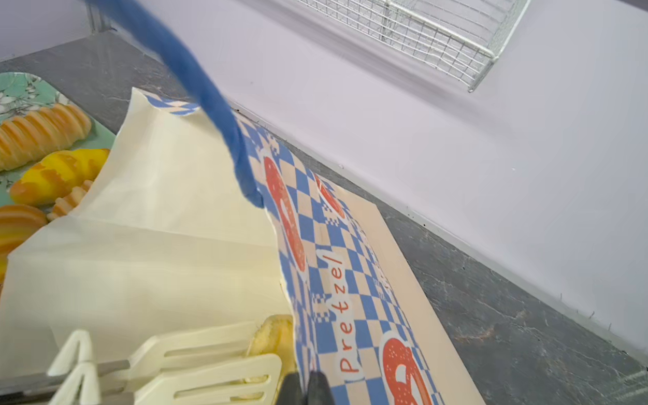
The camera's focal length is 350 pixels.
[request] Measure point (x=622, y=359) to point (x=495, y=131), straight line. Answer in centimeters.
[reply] approx 35.4cm
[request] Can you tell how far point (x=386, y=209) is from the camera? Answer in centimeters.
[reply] Roughly 58.7cm.
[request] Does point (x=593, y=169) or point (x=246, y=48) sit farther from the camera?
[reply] Point (x=246, y=48).
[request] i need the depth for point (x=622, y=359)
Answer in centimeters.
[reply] About 52.9cm from the camera.
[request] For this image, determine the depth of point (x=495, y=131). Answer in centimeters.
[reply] 50.3cm from the camera.
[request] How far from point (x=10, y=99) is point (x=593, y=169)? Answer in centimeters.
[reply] Best guess: 85.1cm.
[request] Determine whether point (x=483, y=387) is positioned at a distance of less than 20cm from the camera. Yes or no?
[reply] no
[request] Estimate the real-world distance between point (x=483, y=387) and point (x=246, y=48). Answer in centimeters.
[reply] Estimated: 60.1cm.
